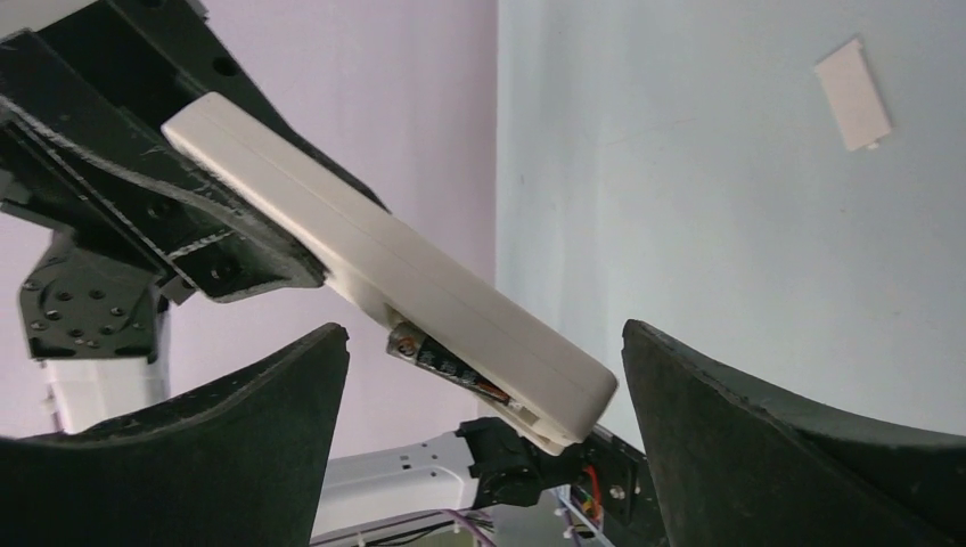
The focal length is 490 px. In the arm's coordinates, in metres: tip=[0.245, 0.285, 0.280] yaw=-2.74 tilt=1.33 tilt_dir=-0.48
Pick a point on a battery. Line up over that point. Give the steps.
Battery: pixel (414, 347)
Where the gripper would land: (485, 331)
Error right in the image ≈ 0.010 m (as if seen from straight overhead; perspective puts the point's pixel left of the landing spot)
Error up in the image ≈ -0.001 m
Image right, in the arm's axes = (cos(yaw), sin(yaw)) = (cos(-2.74), sin(-2.74)) = (-0.920, -0.391)
Image up, in the arm's axes = (-sin(yaw), cos(yaw)) = (0.391, -0.920)
Move = error right × image right + error up × image up = 0.010 × (-0.920, -0.391) + (-0.001) × (0.391, -0.920) = (-0.010, -0.003) m
Goal = tip + move = (0.245, 0.285) + (-0.010, -0.003) = (0.235, 0.282) m
Length of the move = √((-0.010)² + (-0.003)²) = 0.010 m
Lined up to begin with (within 0.02 m)? 0.010 < 0.02, so yes
